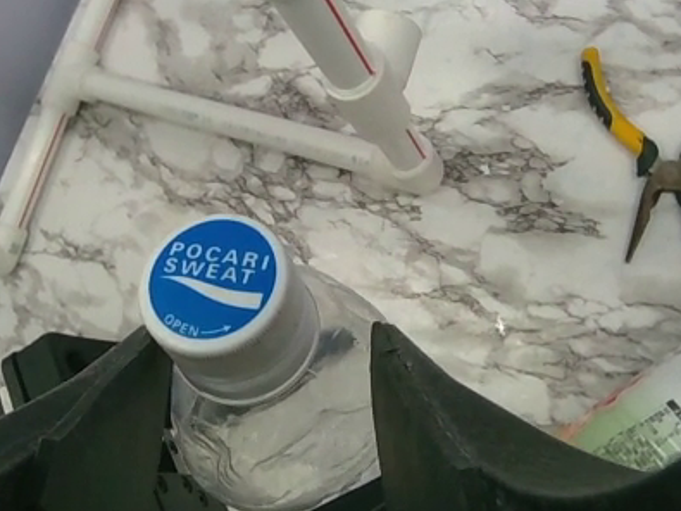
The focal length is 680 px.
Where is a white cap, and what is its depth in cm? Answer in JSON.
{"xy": [224, 299], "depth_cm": 12.1}
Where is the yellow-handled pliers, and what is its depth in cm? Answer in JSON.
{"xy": [669, 175], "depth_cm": 42.1}
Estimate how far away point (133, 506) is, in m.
0.12
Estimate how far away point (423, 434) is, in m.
0.09
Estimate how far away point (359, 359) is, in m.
0.16
